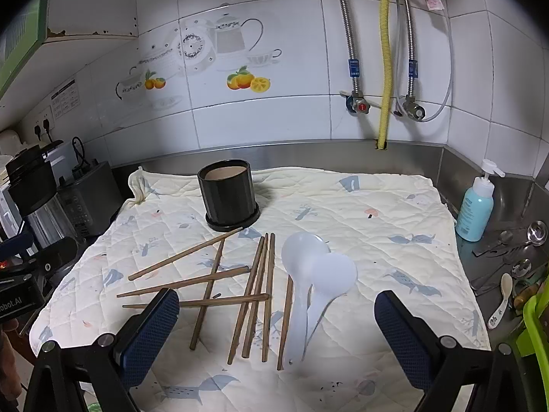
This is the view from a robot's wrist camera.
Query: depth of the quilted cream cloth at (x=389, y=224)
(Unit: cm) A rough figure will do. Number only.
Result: 42
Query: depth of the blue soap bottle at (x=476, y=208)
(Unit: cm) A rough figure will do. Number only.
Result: 32
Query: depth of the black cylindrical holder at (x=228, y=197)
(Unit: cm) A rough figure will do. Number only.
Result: 42
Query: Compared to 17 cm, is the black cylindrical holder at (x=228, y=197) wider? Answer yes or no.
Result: no
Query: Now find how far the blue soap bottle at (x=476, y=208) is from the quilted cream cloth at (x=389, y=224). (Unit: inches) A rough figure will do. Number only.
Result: 7
